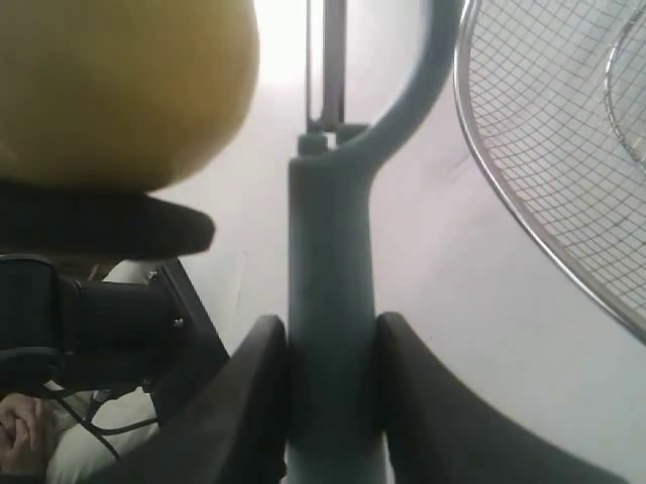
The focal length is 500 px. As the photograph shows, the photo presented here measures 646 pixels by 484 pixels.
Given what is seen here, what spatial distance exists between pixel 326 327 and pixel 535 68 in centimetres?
23.8

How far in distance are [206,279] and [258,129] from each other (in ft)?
0.502

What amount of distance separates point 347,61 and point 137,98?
1.132 feet

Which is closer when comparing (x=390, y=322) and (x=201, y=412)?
(x=201, y=412)

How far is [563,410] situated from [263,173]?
302 millimetres

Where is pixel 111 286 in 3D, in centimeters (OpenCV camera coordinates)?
(-18.7, 5.7, 44.5)

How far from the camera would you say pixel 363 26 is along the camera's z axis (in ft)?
1.299

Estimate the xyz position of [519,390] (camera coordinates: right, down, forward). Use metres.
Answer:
(0.101, 0.086, 0.258)

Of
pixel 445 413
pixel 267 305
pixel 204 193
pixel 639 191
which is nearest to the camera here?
pixel 445 413

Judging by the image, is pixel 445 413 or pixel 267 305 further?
pixel 267 305

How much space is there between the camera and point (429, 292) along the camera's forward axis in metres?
0.306

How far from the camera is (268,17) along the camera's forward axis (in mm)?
496

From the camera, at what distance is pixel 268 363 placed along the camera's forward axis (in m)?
0.095

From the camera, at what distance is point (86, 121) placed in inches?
3.05

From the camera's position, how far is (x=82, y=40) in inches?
2.84

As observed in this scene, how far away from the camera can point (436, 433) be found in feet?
0.228

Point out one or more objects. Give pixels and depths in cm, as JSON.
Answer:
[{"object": "lemon", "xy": [122, 91], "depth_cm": 7.7}]

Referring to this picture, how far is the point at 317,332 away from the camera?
100mm
